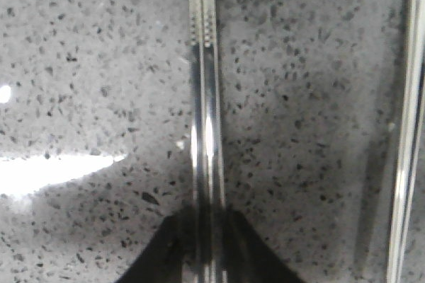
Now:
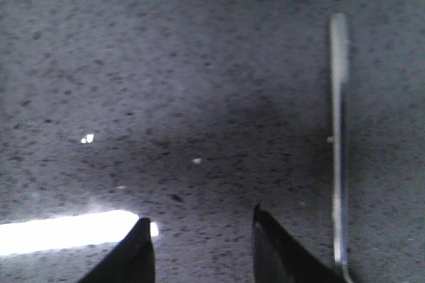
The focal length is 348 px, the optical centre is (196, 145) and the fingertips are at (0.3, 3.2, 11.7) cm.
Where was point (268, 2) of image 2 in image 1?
out of view
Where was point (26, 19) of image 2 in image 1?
out of view
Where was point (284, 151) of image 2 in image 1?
[319, 139]
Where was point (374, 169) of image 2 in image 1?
out of view
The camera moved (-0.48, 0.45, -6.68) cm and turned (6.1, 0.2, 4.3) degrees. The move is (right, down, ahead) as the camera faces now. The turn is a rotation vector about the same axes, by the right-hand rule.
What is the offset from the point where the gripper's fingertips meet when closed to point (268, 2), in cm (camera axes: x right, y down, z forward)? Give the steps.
Match in image 1: out of view, so can't triangulate
Estimated depth ~ 18.3 cm
Right of the camera = (x - centre x) * depth / focal length = (268 - 196) * 18.3 / 348 = 3.8 cm
Down from the camera = (y - centre y) * depth / focal length = (2 - 145) * 18.3 / 348 = -7.5 cm
From the fingertips = (right, down, depth) - fingertips = (3.8, -7.5, 18.3) - (0.3, 3.2, 11.7) = (3.5, -10.7, 6.6) cm
Is that point where the fingertips would close? no
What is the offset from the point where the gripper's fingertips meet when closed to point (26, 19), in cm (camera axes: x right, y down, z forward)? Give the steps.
Match in image 1: out of view, so can't triangulate
Estimated depth ~ 17.6 cm
Right of the camera = (x - centre x) * depth / focal length = (26 - 196) * 17.6 / 348 = -8.6 cm
Down from the camera = (y - centre y) * depth / focal length = (19 - 145) * 17.6 / 348 = -6.4 cm
From the fingertips = (right, down, depth) - fingertips = (-8.6, -6.4, 17.6) - (0.3, 3.2, 11.7) = (-8.9, -9.6, 5.9) cm
Is that point where the fingertips would close? no
